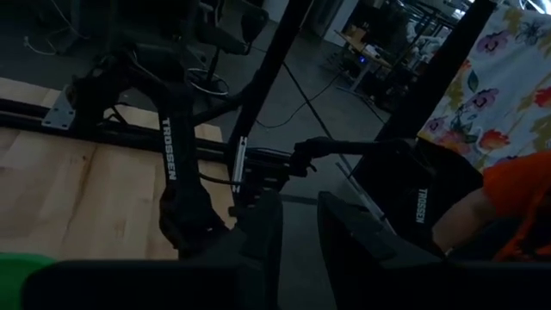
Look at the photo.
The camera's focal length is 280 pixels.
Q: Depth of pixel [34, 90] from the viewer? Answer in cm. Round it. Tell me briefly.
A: About 71 centimeters.
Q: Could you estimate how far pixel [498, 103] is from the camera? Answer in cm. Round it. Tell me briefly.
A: That's 159 centimeters.
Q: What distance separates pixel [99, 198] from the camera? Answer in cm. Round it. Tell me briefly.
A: That's 56 centimeters.
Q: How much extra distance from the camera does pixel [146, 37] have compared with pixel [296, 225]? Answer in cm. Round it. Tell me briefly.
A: Estimated 61 centimeters.
